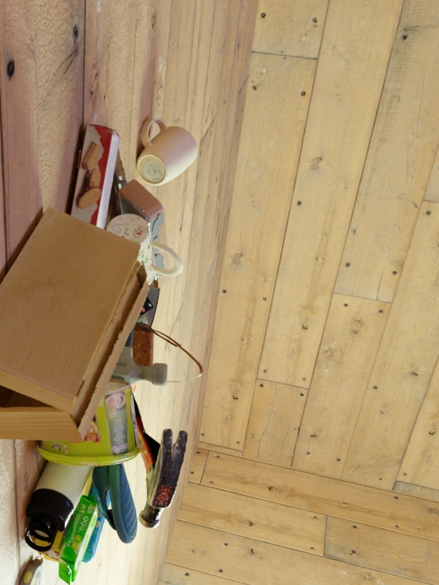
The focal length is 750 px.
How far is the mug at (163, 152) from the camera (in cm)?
131.9
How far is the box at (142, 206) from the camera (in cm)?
115.4
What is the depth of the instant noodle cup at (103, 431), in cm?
102.4
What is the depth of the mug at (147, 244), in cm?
105.4
